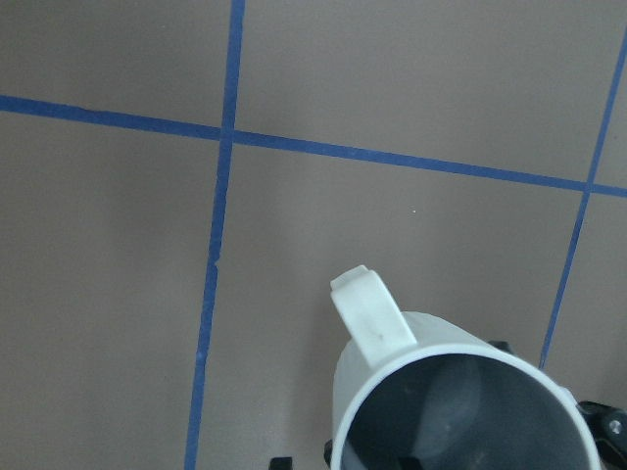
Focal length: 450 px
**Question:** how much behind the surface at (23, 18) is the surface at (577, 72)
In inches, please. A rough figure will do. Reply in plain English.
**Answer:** Roughly 6 inches.

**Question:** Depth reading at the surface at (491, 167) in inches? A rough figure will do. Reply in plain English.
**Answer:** 17 inches, roughly.

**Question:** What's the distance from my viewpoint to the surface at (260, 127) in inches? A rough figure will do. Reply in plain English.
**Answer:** About 14 inches from the camera.

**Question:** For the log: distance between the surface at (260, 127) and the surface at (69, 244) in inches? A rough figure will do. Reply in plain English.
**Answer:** It comes to 7 inches.

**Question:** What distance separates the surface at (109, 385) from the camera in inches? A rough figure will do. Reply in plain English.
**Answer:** The depth is 14 inches.

